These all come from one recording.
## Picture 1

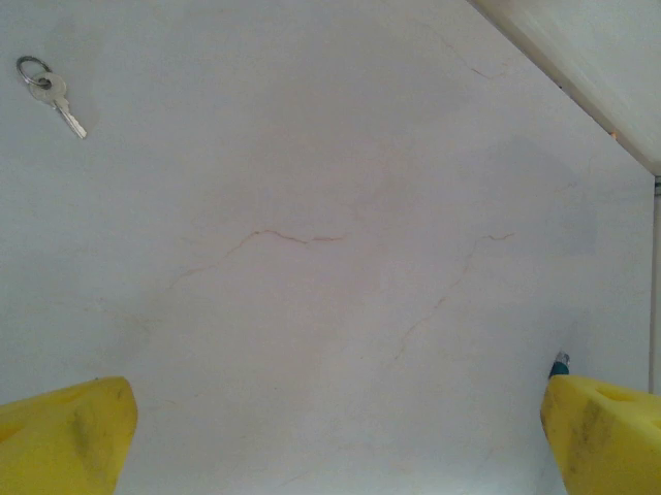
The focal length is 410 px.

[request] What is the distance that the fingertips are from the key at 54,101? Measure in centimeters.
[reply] 20.9
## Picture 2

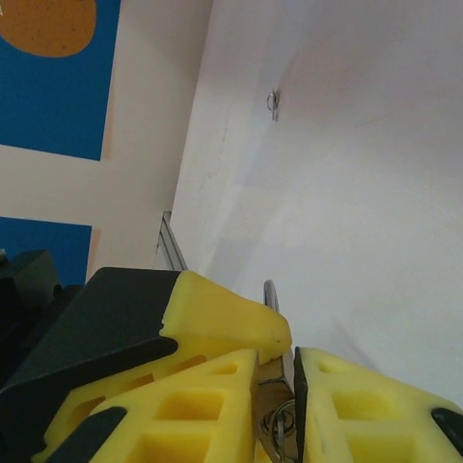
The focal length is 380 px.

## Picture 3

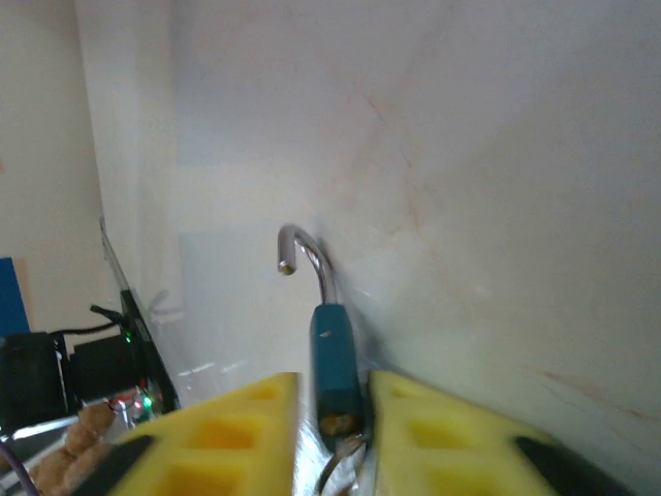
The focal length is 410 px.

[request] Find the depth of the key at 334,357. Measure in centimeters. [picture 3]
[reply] 9.0
